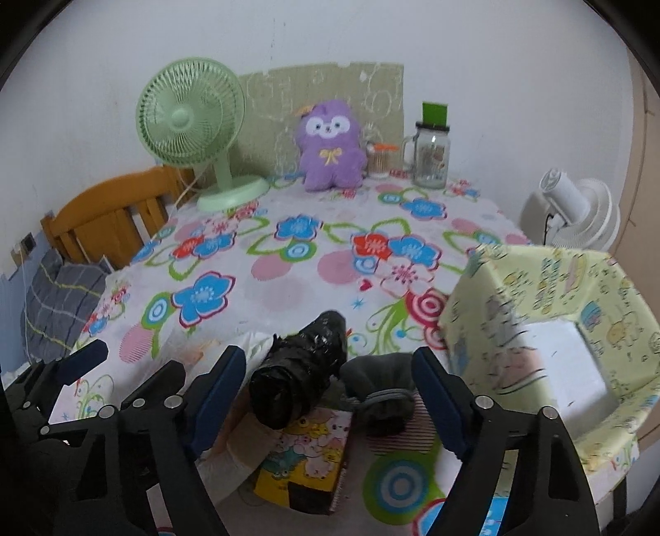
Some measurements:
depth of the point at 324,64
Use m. Approximately 0.423 m.
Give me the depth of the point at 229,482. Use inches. Approximately 4.5 in.
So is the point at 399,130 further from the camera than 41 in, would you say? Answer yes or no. No.
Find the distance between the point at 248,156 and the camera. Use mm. Approximately 574 mm.
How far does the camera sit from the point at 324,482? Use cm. Approximately 11.7 cm.
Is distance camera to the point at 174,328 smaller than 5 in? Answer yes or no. No.
